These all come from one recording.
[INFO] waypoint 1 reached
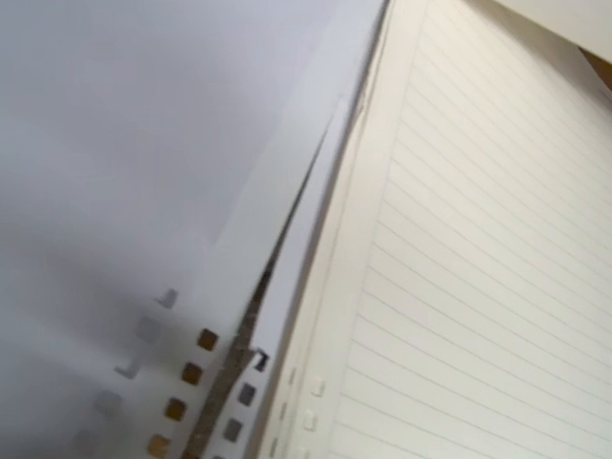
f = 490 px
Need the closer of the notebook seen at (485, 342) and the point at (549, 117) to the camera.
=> The notebook seen at (485, 342).
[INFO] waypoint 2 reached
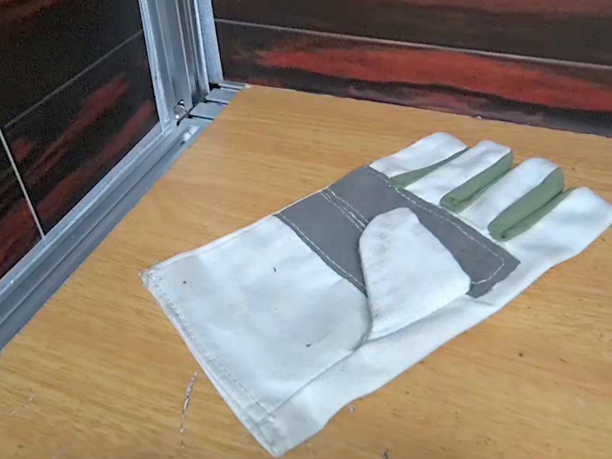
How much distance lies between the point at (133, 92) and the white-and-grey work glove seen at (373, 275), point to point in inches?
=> 10.6 inches.
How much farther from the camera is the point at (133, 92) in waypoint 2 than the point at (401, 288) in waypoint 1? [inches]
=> 9.2 inches.
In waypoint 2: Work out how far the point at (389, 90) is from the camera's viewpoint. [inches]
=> 17.5 inches.
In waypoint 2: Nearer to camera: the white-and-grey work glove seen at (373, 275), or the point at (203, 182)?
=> The white-and-grey work glove seen at (373, 275).
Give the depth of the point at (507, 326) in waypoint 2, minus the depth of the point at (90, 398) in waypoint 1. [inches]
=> 4.9 inches.
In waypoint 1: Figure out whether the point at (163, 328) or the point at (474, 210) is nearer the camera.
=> The point at (163, 328).
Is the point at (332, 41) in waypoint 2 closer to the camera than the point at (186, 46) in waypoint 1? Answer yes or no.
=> No.
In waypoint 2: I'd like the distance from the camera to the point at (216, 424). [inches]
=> 8.0 inches.
